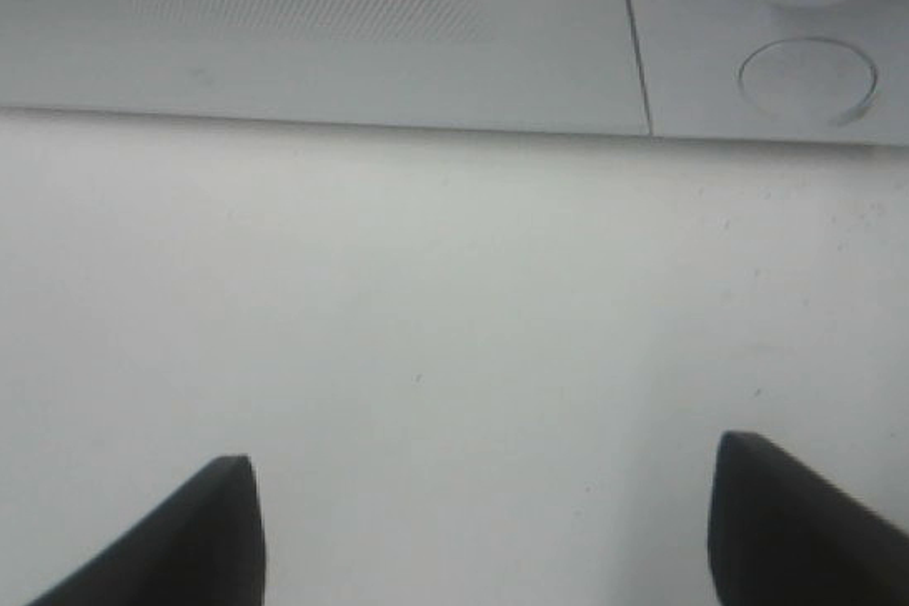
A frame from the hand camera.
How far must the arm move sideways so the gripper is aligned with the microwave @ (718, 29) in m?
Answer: 0.071 right
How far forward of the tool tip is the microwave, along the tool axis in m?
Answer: 0.131
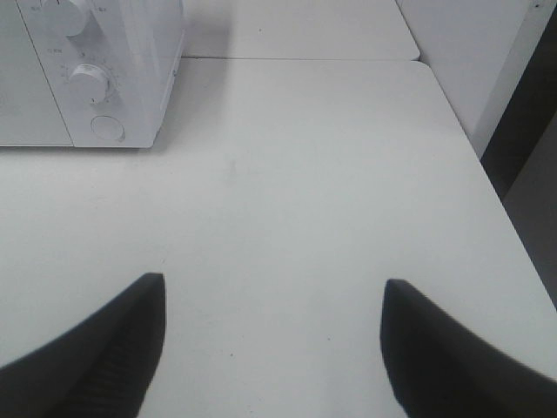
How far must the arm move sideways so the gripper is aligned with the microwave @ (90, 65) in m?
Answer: 0.179 left
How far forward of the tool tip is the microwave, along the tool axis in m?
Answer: 0.352
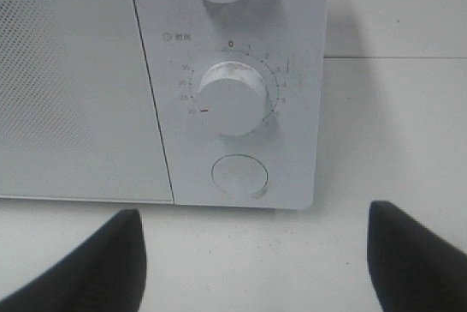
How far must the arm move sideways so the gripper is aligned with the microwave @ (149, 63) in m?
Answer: 0.050 left
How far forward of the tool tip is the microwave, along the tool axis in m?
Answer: 0.122
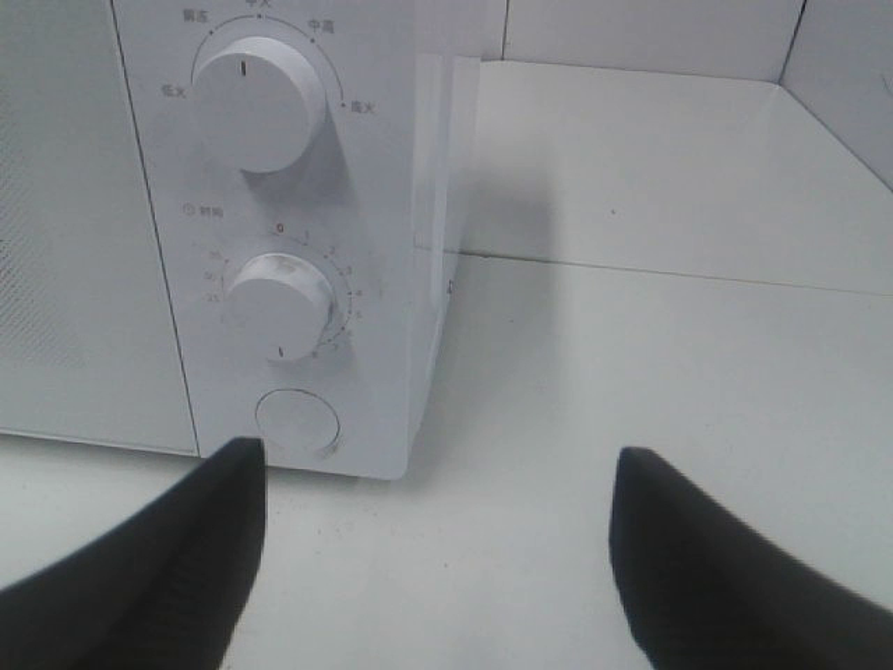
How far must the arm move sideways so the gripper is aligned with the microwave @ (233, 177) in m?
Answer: 0.069 left
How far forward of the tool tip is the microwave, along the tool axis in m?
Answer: 0.136
